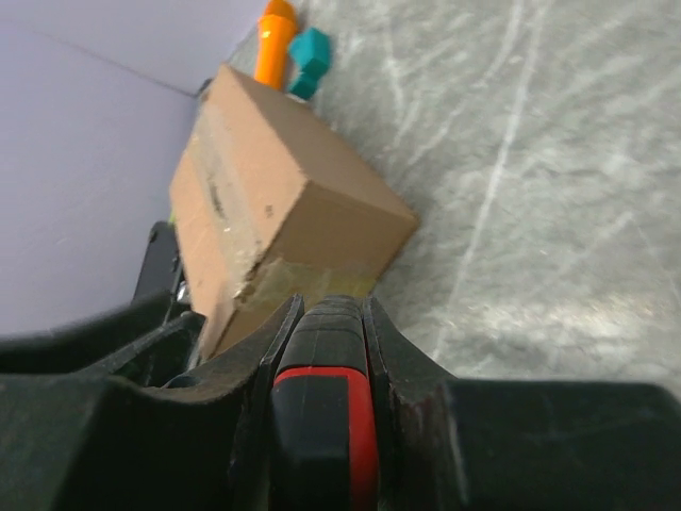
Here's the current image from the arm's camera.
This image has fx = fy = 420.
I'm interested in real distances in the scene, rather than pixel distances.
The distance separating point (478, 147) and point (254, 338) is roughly 23.5 cm.
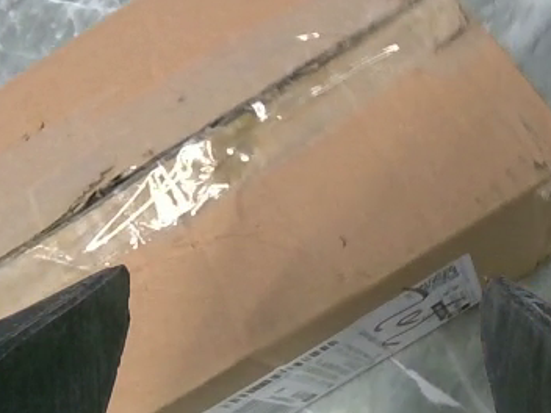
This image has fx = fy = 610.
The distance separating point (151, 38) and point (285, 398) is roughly 15.8 cm.
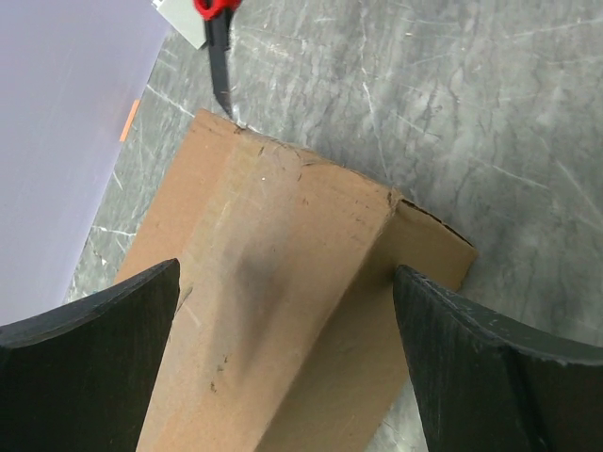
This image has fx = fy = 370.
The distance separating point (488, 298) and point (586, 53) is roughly 14.2 cm.
